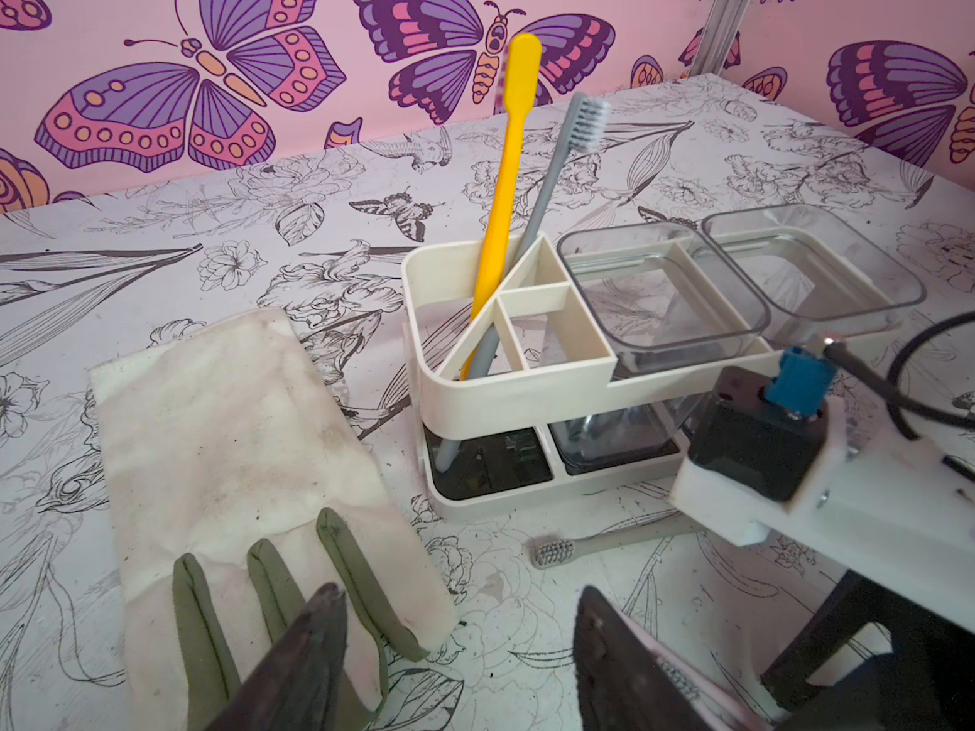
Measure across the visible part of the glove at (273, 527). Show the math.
Physical span ≈ 14.3 cm
Endpoints: (115, 546), (399, 513)
Apparent span = sqrt((399 - 115)^2 + (546 - 513)^2) = 286 px
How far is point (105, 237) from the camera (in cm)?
38.6
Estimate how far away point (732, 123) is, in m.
0.56
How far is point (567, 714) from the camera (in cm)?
18.3
